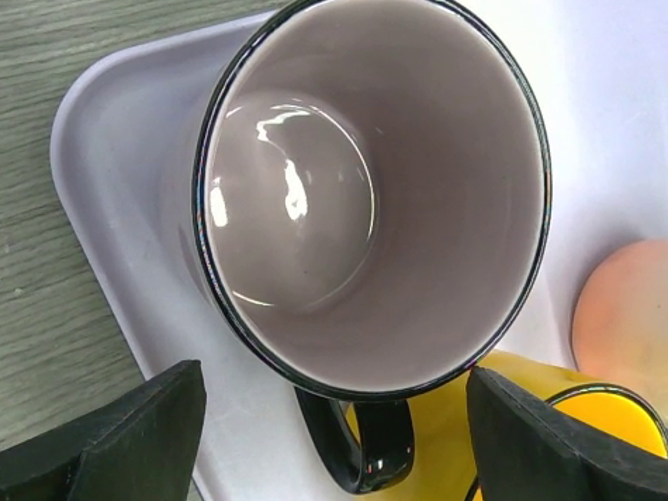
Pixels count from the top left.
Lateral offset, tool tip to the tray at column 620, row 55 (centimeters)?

right 13.0 cm

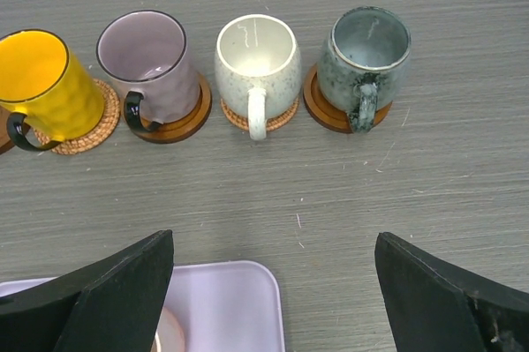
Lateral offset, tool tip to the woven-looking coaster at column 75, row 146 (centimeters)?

left 23.6 cm

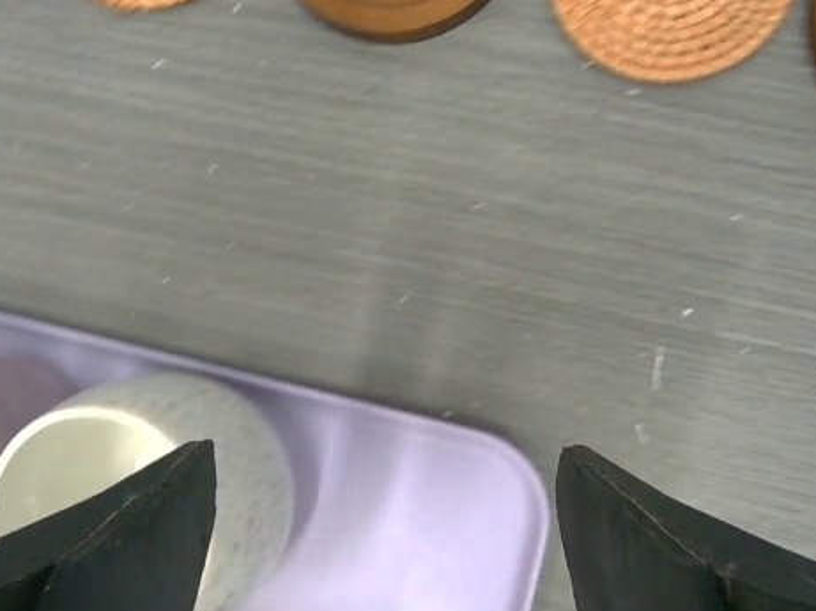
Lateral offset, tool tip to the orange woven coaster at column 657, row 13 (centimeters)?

right 10.5 cm

